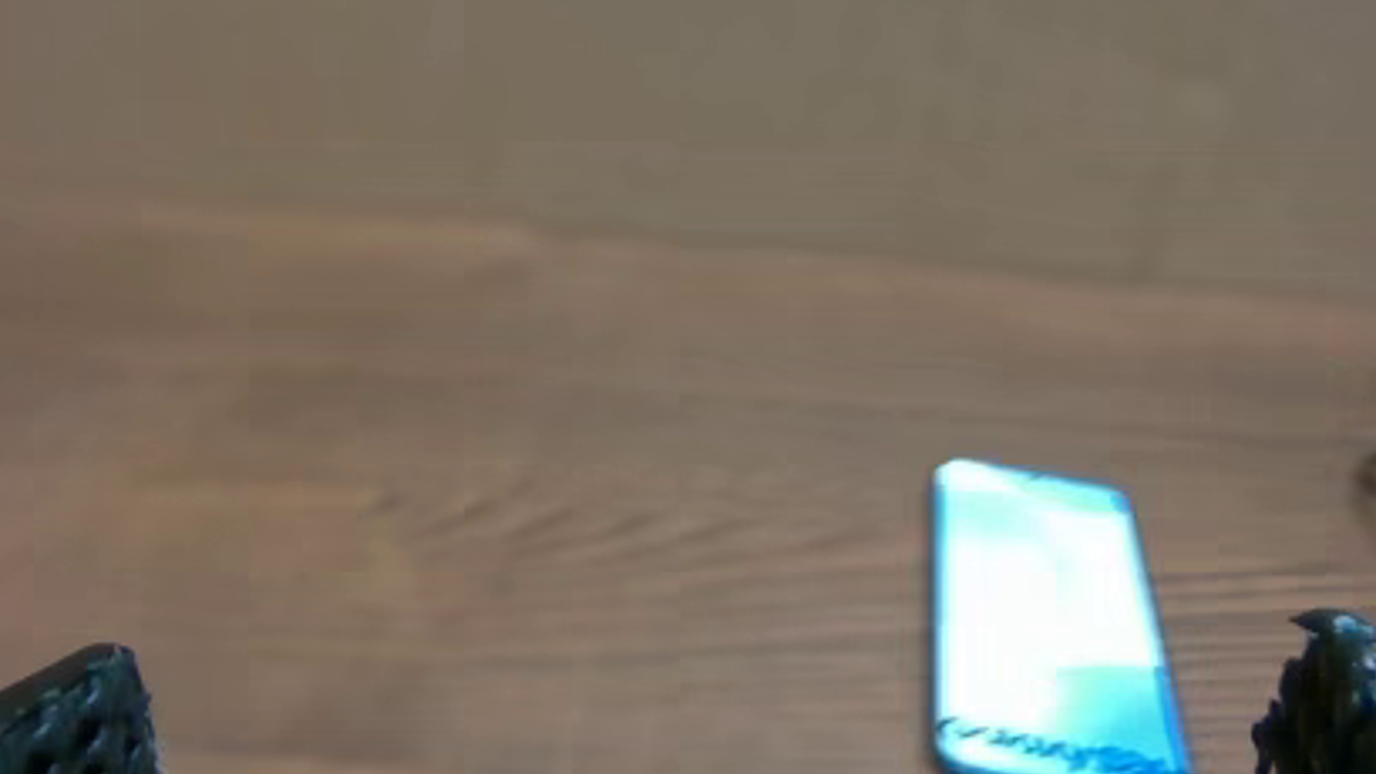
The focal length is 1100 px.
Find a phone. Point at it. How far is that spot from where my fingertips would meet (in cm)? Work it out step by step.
Where the fingertips would meet: at (671, 705), depth ~ 9.5 cm
Phone: at (1058, 708), depth ~ 33.7 cm
Forward = object depth - fingertip depth = 33.7 - 9.5 = 24.2 cm
Right of the fingertips ~ 11.7 cm
Down from the fingertips ~ 8.7 cm
Straight-line distance = sqrt(forward**2 + right**2 + down**2) = sqrt(24.2**2 + 11.7**2 + 8.7**2) = 28.3 cm
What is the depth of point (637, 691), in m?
0.339
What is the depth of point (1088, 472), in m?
0.470
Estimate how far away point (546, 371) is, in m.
0.499
